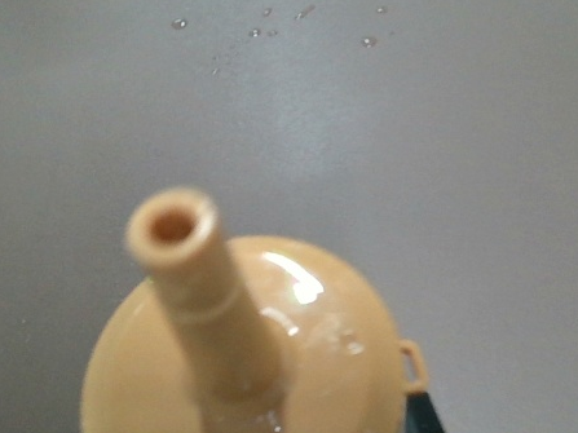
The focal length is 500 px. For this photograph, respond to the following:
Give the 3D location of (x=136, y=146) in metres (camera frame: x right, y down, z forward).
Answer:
(-0.091, -0.042, 0.309)

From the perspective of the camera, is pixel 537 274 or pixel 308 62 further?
pixel 308 62

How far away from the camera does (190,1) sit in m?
0.368

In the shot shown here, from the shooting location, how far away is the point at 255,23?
1.146 feet

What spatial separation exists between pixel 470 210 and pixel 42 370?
0.756 feet

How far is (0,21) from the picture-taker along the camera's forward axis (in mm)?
380

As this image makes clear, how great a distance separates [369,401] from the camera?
0.316 ft

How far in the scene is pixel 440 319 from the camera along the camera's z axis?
0.774 ft

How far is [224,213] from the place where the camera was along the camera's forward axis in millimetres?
279

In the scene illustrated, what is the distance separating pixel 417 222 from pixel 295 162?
78 millimetres

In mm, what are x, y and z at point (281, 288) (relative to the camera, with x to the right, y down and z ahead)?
(-2, 16, 108)

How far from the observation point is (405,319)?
0.238 meters

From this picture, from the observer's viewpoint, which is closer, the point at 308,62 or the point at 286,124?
the point at 286,124

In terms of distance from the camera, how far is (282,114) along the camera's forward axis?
0.308m

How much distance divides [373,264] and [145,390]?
0.563 feet

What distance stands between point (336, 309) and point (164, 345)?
3.6 cm

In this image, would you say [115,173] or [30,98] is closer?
[115,173]

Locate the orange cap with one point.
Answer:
[243,405]
